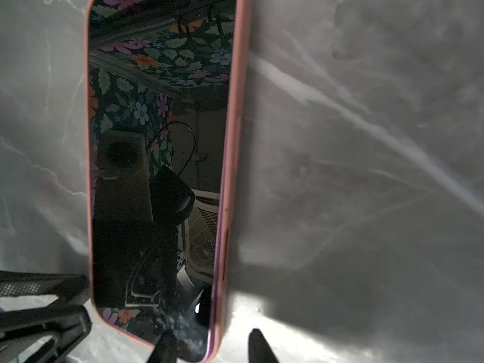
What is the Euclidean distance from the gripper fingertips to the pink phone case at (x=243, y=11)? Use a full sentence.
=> The straight-line distance between the gripper tips and the pink phone case at (x=243, y=11) is 11.6 centimeters.
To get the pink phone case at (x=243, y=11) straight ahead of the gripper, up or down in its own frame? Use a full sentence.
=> In the tool frame, pointing straight at the pink phone case at (x=243, y=11) requires the gripper to move up.
